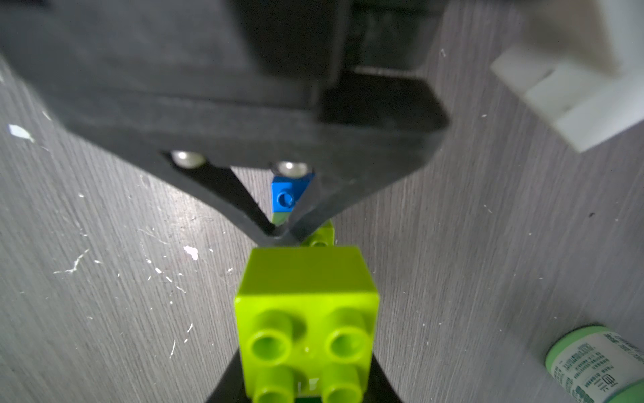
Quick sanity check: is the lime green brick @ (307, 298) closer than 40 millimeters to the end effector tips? Nope
